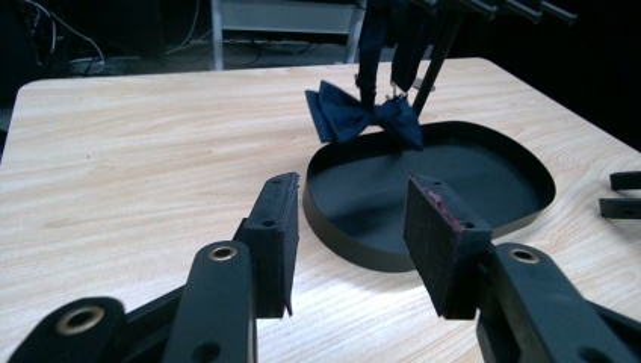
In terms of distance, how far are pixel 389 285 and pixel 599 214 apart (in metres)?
0.302

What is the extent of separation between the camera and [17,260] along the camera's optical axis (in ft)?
0.773

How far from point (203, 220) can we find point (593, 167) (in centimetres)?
52.4

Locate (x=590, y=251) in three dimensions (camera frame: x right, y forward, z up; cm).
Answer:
(28.1, 33.9, -7.3)

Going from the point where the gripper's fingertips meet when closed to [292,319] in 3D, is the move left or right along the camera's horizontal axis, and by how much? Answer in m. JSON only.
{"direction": "left", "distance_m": 0.030}

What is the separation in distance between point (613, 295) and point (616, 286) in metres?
0.015

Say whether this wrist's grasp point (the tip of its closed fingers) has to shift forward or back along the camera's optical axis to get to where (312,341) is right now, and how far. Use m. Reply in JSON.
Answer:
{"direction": "forward", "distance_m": 0.118}

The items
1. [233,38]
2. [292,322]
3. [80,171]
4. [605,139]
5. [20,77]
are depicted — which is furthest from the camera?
[233,38]

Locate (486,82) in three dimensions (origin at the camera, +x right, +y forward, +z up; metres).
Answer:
(0.313, 0.618, 0.189)

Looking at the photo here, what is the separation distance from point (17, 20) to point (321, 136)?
4.866 ft

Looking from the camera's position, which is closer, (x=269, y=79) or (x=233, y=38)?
(x=269, y=79)

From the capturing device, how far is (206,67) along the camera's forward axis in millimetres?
1788

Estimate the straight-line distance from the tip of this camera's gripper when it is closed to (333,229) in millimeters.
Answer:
161

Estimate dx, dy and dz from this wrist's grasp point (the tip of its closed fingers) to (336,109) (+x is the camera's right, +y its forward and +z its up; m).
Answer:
(0.002, 0.138, 0.063)

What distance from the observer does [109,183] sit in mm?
299

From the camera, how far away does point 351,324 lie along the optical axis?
244 millimetres

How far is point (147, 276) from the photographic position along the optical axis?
24.4 centimetres

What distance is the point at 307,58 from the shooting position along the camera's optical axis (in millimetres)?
2068

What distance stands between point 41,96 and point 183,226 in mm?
257

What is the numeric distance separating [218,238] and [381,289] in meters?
0.143

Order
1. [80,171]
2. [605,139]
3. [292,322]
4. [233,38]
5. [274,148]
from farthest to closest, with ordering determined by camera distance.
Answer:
[233,38], [605,139], [274,148], [80,171], [292,322]

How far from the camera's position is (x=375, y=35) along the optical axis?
0.757 ft

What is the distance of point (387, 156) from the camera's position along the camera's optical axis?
0.393 meters

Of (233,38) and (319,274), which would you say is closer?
(319,274)

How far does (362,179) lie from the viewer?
1.167 feet

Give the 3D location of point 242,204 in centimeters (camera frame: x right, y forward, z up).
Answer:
(-7.3, 30.8, -2.2)

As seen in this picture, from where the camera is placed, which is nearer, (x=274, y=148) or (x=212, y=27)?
(x=274, y=148)
